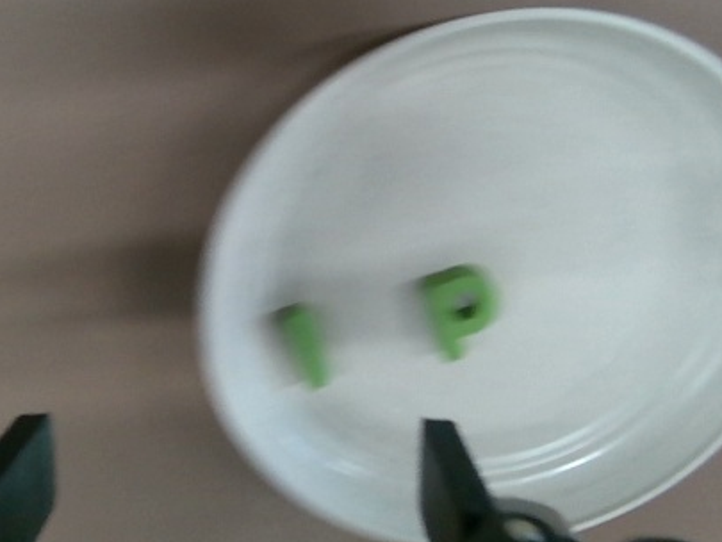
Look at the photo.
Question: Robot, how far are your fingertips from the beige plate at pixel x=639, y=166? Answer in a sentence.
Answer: The Euclidean distance from the gripper fingertips to the beige plate at pixel x=639, y=166 is 158 mm.

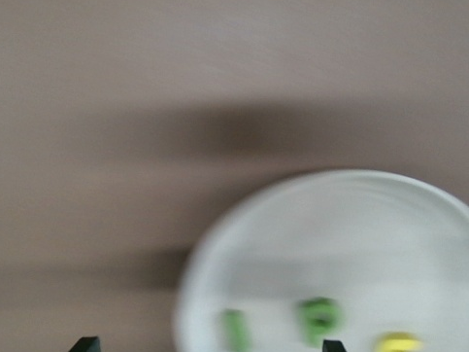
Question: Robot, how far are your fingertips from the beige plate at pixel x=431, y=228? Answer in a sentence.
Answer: The Euclidean distance from the gripper fingertips to the beige plate at pixel x=431, y=228 is 146 mm.

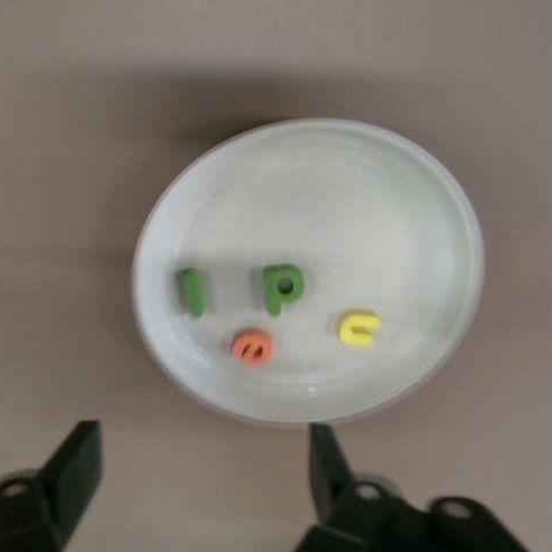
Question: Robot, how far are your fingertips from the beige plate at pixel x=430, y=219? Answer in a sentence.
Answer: The Euclidean distance from the gripper fingertips to the beige plate at pixel x=430, y=219 is 178 mm.

